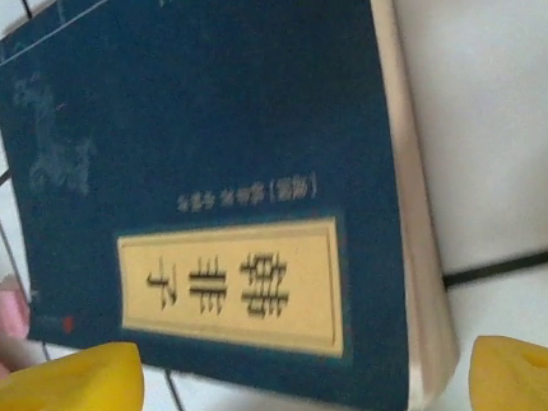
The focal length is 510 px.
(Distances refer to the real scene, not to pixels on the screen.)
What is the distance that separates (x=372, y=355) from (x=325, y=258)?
0.023 meters

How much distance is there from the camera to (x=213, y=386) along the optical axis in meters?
0.186

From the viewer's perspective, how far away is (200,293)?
147 millimetres

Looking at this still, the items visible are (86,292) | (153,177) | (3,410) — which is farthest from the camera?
(86,292)

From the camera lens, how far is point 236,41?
130mm

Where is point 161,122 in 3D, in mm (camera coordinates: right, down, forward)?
(-34, -25, 154)

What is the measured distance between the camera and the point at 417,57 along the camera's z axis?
0.365 feet

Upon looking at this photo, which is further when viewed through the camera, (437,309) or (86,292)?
(86,292)

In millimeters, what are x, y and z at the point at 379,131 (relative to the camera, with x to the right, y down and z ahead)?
(23, -16, 106)

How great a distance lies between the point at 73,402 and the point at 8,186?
0.703 ft

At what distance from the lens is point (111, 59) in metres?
0.165

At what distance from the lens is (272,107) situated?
12.5 cm

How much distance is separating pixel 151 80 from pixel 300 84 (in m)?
0.057

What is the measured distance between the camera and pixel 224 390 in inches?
7.16

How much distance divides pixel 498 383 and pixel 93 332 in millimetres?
150

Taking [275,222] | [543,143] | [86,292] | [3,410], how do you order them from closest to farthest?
1. [3,410]
2. [543,143]
3. [275,222]
4. [86,292]

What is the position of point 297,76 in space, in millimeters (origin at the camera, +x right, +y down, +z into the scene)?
(6, -31, 119)

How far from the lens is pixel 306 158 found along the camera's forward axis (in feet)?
0.392

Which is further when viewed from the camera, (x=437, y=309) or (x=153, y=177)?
(x=153, y=177)

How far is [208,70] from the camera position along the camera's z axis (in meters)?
0.138

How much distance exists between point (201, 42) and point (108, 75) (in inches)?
1.82

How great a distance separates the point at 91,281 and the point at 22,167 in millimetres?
66

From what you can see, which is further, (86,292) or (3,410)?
(86,292)
